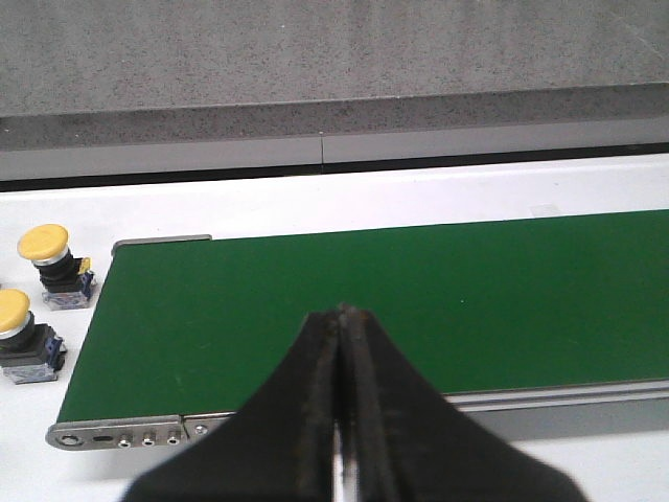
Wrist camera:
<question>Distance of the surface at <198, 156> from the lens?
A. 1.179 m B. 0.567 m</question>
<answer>B. 0.567 m</answer>
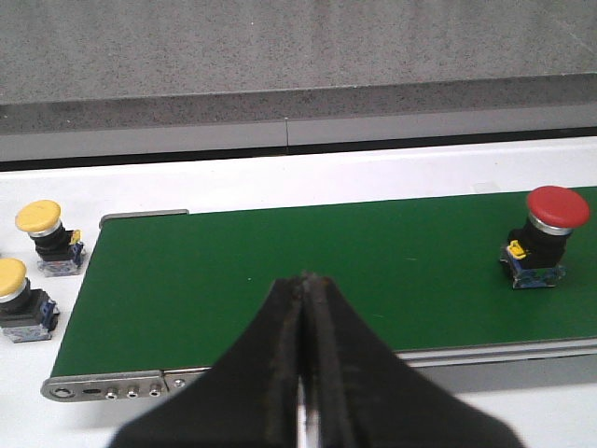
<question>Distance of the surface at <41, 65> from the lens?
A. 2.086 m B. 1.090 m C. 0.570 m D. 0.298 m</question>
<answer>C. 0.570 m</answer>
